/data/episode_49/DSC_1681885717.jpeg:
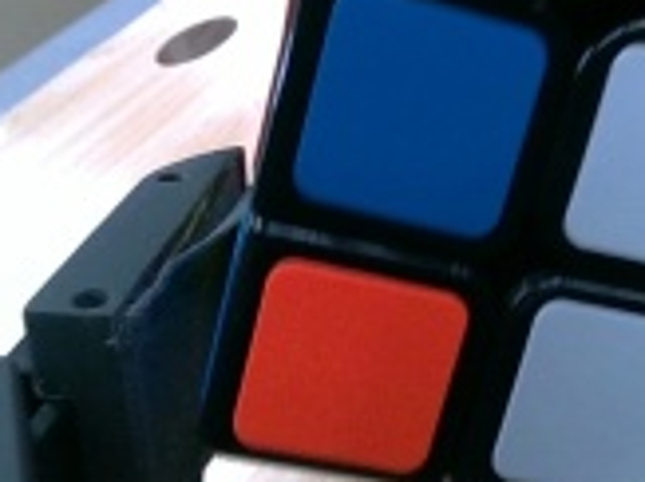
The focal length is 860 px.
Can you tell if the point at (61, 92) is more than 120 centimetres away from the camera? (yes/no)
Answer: No.
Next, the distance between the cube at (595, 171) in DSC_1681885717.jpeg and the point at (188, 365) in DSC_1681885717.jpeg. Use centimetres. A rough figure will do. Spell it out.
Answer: Four centimetres.
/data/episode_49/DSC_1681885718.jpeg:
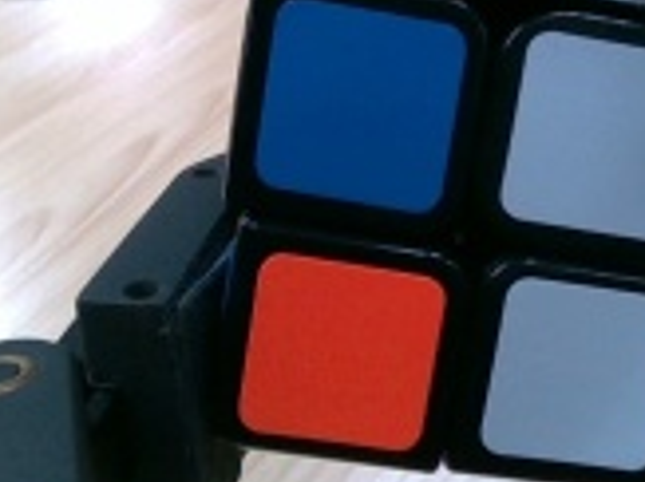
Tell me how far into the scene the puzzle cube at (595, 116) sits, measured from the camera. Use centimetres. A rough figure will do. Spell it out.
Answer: Seven centimetres.
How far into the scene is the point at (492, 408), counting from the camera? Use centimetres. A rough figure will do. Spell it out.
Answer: Eight centimetres.
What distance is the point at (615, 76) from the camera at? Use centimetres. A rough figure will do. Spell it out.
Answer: Seven centimetres.
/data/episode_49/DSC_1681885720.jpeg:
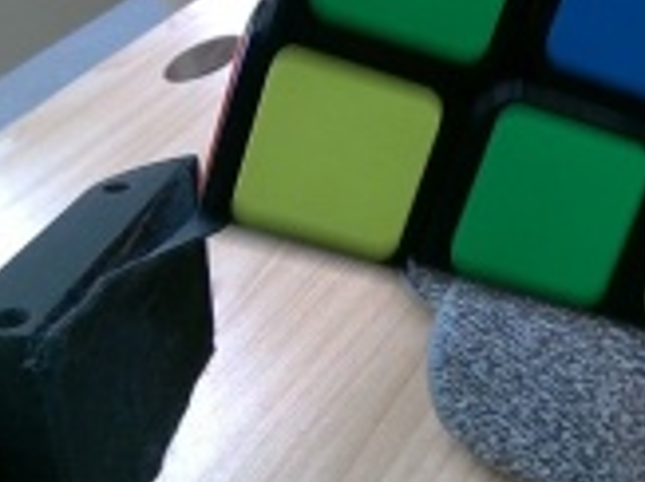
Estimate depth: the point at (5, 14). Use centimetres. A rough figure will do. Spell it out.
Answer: One hundred sixty-two centimetres.
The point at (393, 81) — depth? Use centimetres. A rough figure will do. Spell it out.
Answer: Six centimetres.
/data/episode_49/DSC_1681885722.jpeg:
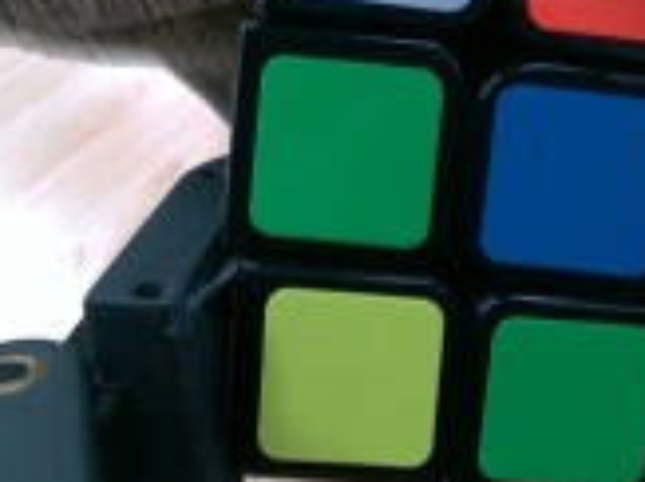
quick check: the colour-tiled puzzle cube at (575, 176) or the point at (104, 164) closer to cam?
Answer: The colour-tiled puzzle cube at (575, 176).
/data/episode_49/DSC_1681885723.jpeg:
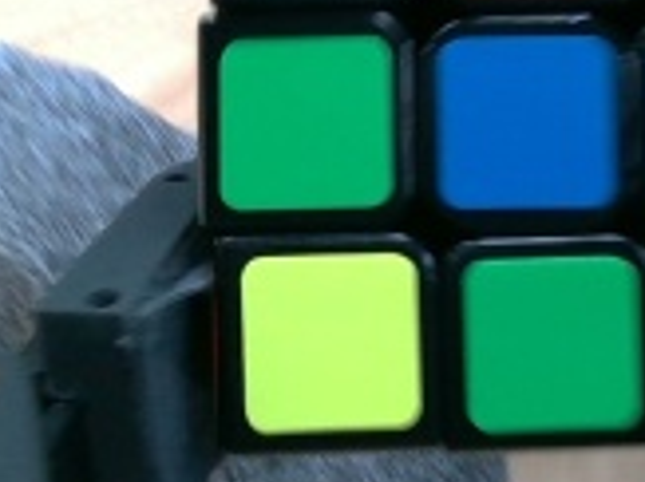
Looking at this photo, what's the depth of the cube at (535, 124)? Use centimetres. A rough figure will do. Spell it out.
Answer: Eight centimetres.
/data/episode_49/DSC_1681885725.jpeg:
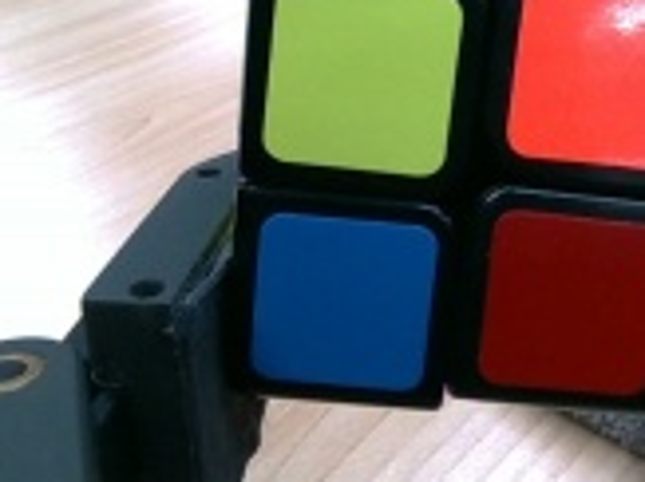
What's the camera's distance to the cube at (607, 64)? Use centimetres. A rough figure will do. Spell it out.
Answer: Seven centimetres.
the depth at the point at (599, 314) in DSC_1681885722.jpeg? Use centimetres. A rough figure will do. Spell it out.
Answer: Eight centimetres.
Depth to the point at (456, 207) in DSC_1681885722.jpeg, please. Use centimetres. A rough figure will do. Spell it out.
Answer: Eight centimetres.
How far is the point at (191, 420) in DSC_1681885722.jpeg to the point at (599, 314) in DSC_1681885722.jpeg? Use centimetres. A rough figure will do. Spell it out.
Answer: Four centimetres.
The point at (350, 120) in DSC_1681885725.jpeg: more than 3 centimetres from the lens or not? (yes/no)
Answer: Yes.
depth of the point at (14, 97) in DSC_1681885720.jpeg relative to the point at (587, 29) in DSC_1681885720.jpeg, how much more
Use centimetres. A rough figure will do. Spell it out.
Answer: One hundred sixty centimetres.
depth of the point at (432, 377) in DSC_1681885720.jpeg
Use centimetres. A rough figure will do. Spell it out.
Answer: Twenty-two centimetres.
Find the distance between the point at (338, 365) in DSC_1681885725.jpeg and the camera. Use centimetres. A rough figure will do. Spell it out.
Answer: Eight centimetres.
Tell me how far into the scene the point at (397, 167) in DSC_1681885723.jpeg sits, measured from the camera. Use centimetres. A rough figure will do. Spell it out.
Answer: Eight centimetres.
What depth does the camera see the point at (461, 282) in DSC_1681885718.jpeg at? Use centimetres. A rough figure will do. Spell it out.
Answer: Eight centimetres.
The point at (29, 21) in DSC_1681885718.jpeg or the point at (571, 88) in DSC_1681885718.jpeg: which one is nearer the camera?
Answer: The point at (571, 88) in DSC_1681885718.jpeg.
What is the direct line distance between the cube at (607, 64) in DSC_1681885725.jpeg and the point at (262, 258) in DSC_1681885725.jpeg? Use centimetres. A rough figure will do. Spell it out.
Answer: Four centimetres.
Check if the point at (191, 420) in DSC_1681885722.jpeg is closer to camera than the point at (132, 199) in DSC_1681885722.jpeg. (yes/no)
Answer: Yes.
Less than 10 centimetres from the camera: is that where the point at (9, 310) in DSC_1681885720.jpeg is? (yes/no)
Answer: Yes.
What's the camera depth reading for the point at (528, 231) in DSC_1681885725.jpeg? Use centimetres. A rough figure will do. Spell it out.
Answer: Eight centimetres.
